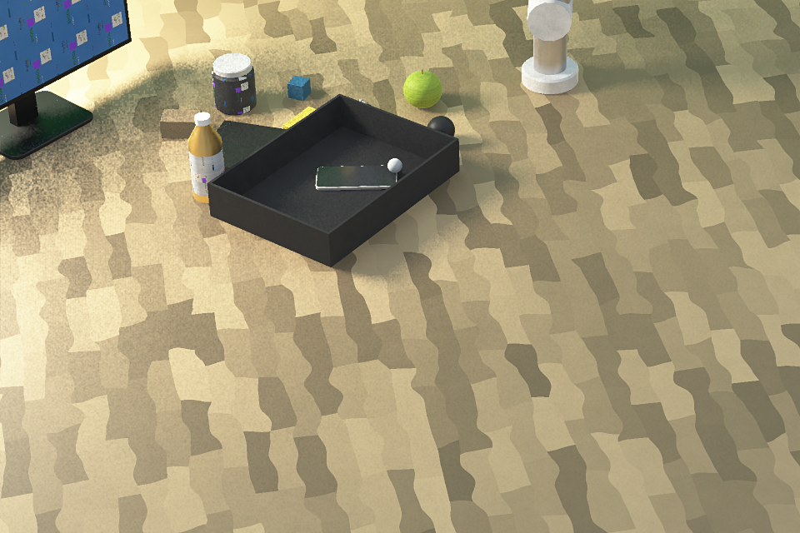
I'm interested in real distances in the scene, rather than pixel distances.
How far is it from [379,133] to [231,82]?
32.7 cm

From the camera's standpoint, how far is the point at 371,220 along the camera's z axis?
4.278 metres

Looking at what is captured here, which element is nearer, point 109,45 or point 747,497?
point 747,497

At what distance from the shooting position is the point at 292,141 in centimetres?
450.1

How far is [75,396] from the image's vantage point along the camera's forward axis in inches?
154.91

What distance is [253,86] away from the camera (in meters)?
4.665

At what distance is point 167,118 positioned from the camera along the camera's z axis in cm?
459.8

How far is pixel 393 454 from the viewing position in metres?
3.778

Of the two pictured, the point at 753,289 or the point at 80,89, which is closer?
the point at 753,289

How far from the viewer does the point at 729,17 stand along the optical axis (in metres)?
4.931

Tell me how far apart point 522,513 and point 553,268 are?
2.227ft

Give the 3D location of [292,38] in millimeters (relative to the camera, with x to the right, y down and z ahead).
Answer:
(-232, -493, 4928)

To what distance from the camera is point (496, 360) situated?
3975mm

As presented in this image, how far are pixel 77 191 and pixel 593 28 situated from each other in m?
1.201

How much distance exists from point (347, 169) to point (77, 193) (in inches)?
20.90

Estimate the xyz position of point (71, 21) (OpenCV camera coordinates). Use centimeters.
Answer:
(-67.0, -50.0, 463.9)

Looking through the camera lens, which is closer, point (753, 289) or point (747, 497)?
point (747, 497)
